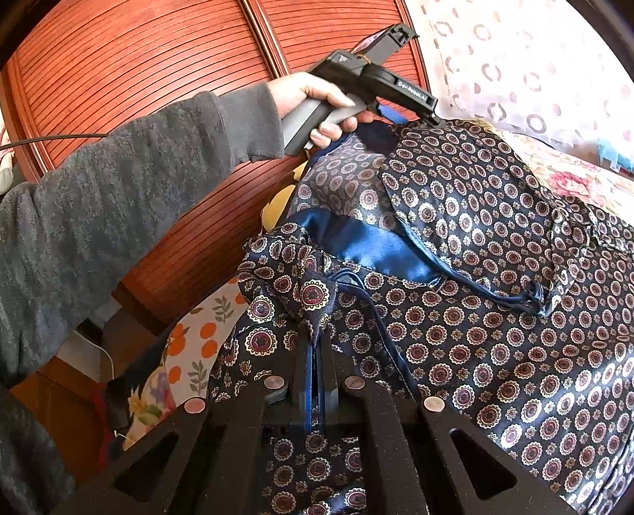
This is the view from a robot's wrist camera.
Input: Of pixel <305, 63> and pixel <160, 95>, which has the smaller depth?
A) pixel <160, 95> B) pixel <305, 63>
Output: A
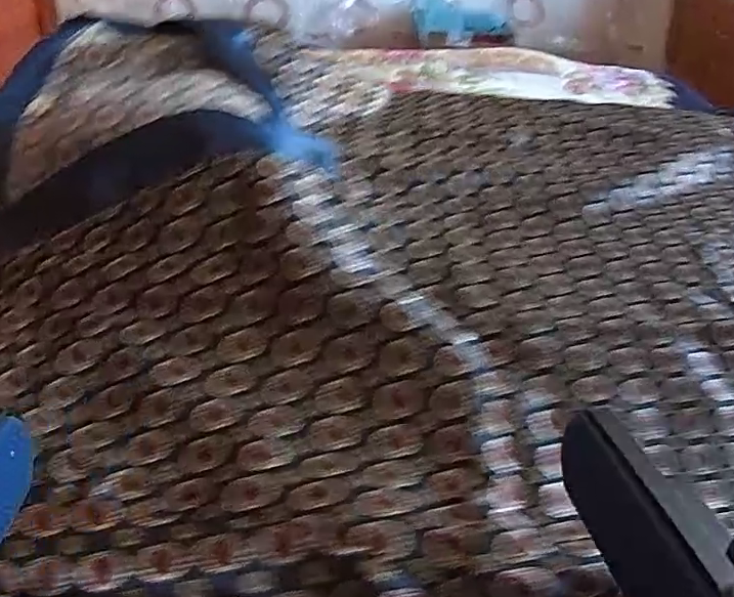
Input: Of pixel <448, 147> and pixel <550, 491>, which has the smaller depth?
A) pixel <448, 147> B) pixel <550, 491>
Output: B
